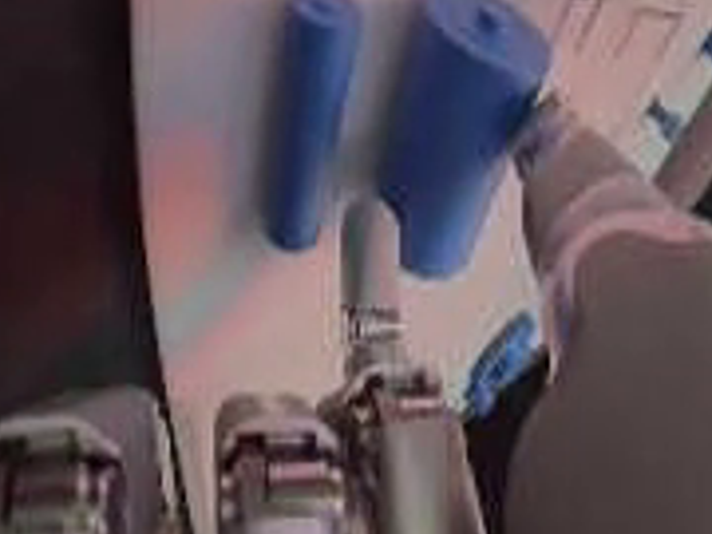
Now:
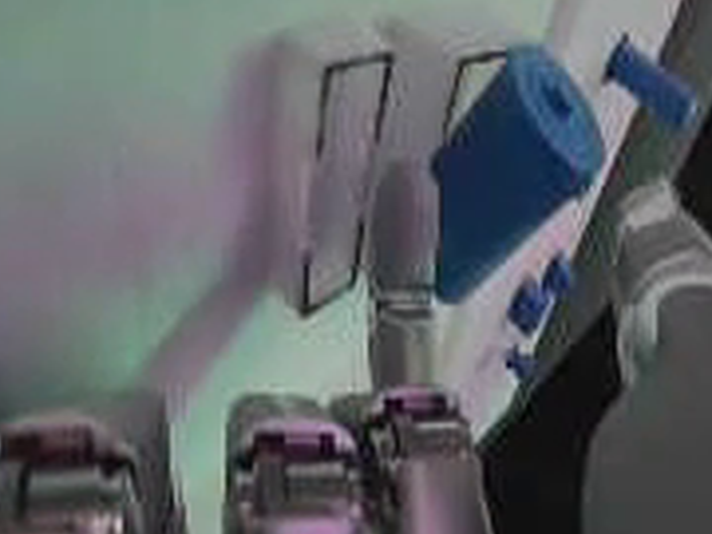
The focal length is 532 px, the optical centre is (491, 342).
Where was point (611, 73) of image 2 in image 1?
[705, 47]
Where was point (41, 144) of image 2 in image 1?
out of view
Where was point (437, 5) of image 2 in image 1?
out of view
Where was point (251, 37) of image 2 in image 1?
out of view
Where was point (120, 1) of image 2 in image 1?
out of view
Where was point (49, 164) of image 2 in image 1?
out of view
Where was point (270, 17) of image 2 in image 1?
out of view
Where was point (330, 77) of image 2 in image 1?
out of view
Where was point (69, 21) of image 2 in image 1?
out of view
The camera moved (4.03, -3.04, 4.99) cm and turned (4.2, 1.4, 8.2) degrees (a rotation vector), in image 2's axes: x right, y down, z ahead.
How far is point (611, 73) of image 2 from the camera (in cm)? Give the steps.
In image 1: (705, 47)
Lens distortion: too large to triangulate
Depth by eye ≈ 22.6 cm
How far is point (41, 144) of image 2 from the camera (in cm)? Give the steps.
In image 1: out of view, so can't triangulate
Depth by eye ≈ 6.4 cm
